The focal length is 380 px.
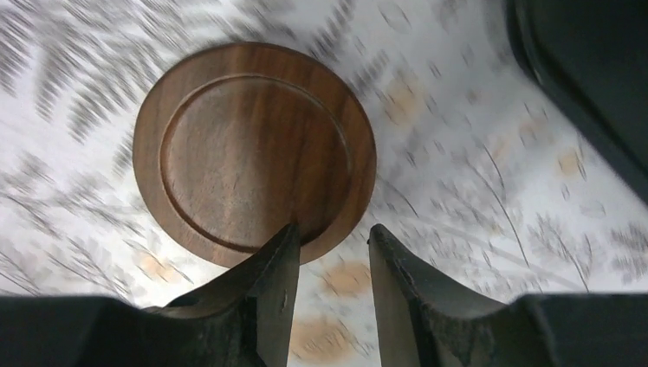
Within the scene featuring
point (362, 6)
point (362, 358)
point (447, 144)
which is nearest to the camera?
point (362, 6)

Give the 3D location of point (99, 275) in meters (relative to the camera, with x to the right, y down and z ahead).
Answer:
(-0.096, 0.039, 0.162)

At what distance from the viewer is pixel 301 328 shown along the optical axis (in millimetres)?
179

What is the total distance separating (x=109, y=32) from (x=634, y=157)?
20.5cm

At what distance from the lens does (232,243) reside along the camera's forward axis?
152 millimetres

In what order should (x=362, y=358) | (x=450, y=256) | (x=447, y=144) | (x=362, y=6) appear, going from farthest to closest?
(x=362, y=358) > (x=450, y=256) > (x=447, y=144) > (x=362, y=6)

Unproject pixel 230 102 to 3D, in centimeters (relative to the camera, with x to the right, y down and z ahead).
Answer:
(-3.2, -2.8, 13.2)

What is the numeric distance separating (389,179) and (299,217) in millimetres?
39

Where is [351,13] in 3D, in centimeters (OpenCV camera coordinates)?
(0.9, -5.8, 12.7)

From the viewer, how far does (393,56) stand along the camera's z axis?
0.133 m

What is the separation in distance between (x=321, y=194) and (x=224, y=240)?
0.043 m

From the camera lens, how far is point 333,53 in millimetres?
132

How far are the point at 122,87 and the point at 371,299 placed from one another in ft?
0.440

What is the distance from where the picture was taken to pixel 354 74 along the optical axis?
135 mm

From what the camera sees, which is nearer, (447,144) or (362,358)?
(447,144)

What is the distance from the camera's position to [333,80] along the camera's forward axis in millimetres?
131

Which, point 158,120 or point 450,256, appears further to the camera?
point 450,256

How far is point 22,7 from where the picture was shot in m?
0.122

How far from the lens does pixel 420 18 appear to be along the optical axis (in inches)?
5.08

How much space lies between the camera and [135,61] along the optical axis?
130 millimetres

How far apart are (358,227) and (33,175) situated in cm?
12.7

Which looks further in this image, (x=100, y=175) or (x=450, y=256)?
(x=450, y=256)

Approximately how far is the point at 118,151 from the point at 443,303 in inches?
5.00
